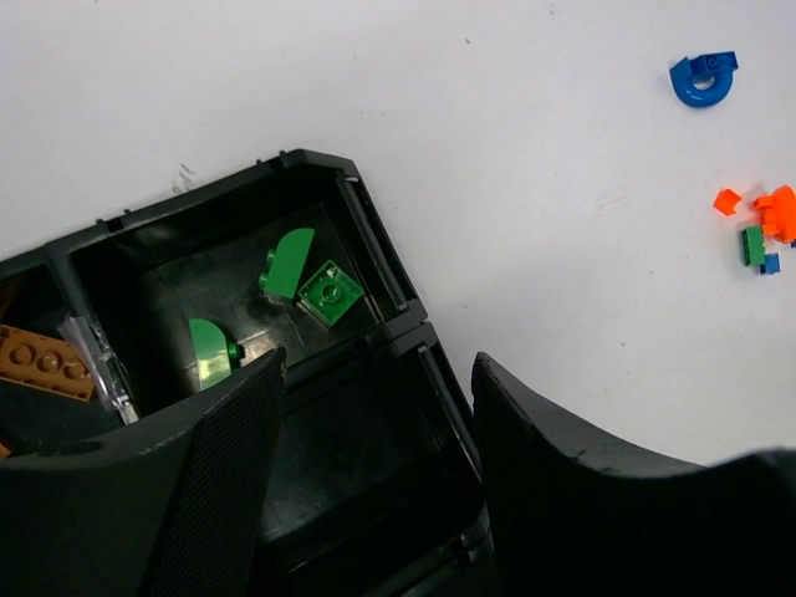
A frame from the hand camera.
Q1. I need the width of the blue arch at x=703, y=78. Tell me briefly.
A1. Close to 49 mm.

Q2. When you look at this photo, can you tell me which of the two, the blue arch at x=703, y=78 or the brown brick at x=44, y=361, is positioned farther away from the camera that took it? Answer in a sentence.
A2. The blue arch is deeper.

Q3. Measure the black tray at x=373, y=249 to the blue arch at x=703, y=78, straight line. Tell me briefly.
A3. Somewhere around 329 mm.

